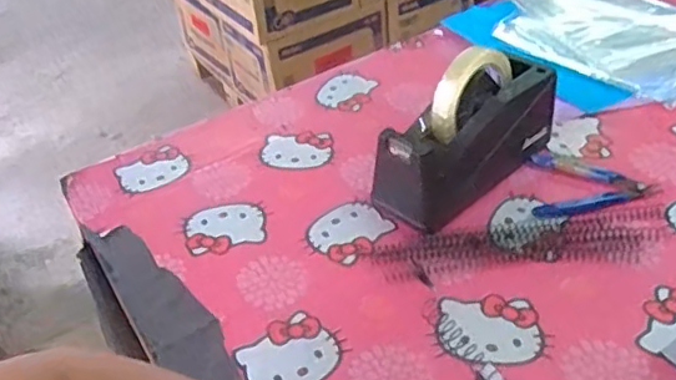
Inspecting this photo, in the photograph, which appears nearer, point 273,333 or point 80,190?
point 273,333

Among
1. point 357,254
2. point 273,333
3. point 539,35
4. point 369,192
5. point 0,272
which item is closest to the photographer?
point 273,333

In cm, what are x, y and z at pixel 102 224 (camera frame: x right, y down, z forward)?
(-24.2, 3.6, 72.6)

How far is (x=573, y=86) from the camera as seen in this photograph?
2.731 ft

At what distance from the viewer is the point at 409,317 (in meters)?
0.592

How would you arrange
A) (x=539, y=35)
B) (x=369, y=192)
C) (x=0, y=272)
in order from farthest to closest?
(x=0, y=272), (x=539, y=35), (x=369, y=192)

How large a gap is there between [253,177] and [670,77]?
503 mm

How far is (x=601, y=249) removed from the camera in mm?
638

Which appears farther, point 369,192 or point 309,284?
point 369,192

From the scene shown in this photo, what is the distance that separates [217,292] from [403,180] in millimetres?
207

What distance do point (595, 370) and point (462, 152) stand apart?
0.751ft

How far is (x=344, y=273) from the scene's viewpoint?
0.640 m

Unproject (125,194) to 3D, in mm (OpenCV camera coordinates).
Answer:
(-232, 5, 770)

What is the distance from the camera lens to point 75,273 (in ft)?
6.647

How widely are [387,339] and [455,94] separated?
0.795ft

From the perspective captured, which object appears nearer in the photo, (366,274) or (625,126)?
(366,274)

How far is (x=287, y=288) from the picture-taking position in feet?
2.074

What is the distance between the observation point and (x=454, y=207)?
0.677m

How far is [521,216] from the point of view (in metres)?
0.678

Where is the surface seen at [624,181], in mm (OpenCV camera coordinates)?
(281, -9, 701)

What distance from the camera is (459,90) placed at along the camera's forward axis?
672mm

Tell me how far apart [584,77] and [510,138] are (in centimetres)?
20.1

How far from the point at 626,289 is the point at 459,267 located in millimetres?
140
